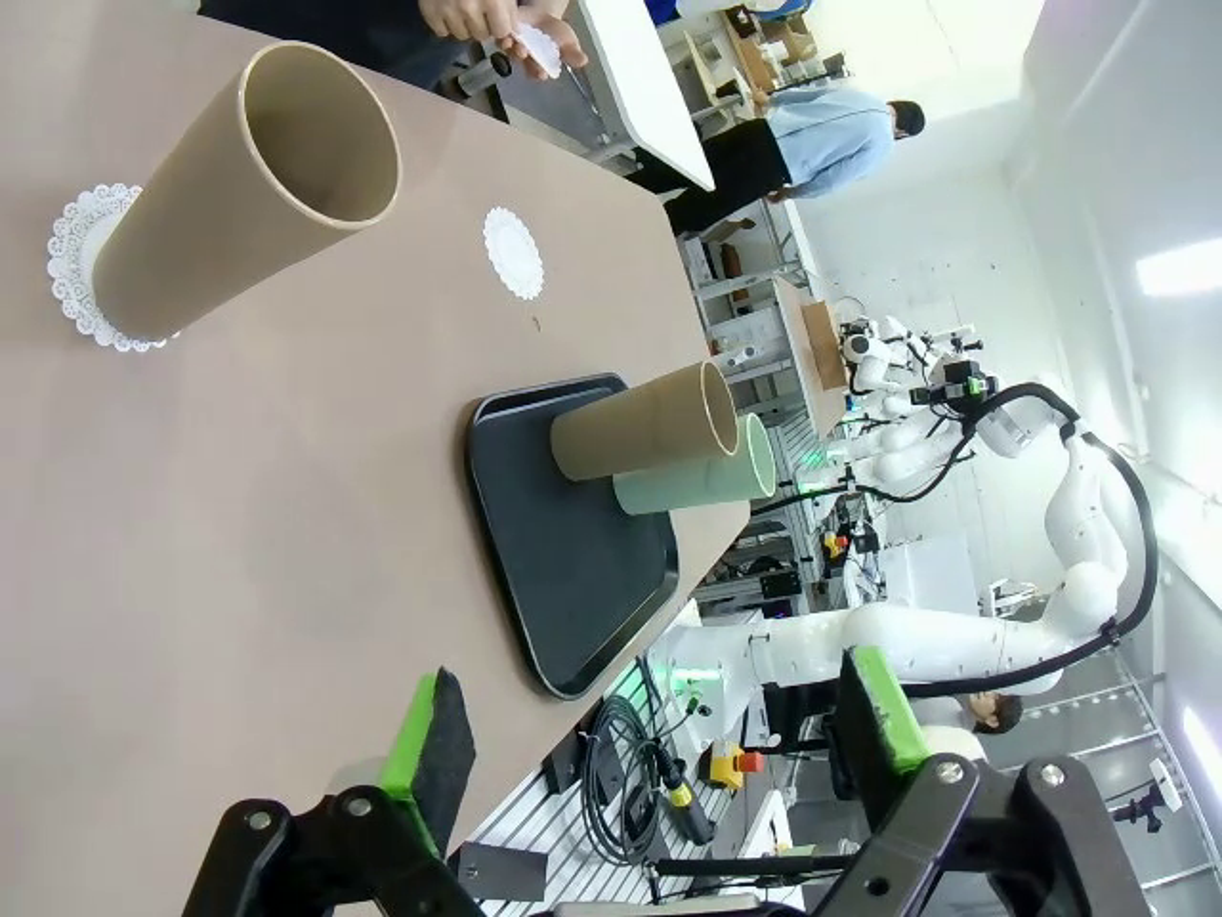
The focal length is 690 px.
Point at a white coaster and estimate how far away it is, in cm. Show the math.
Pixel: (512, 255)
Opposite edges: (494, 209), (533, 301)
Size in pixels = √((533 - 494)² + (301 - 209)²) = 100 px
True size ≈ 10.1 cm
Depth = focal length · true size / size in pixels = 690 · 10.1 / 100 = 69.7 cm
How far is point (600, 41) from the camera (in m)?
1.173
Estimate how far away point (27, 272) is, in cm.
23.8
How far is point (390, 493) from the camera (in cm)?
44.7
